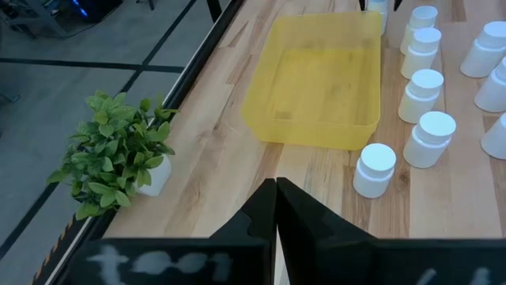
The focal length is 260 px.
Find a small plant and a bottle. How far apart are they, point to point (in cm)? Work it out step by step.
Small plant: pixel (118, 147), depth ≈ 31.9 cm
Bottle: pixel (435, 129), depth ≈ 28.3 cm
Difference in the image plane ≈ 37.2 cm
Depth difference = 31.9 − 28.3 = 3.6 cm
Distance = √(difference in the image plane² + depth difference²) = √(37.2² + 3.6²) = 37.4 cm
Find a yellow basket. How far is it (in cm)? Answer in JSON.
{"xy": [311, 105], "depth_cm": 43.1}
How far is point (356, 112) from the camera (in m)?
0.404
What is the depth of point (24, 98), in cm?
210.6
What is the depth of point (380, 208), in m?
0.316
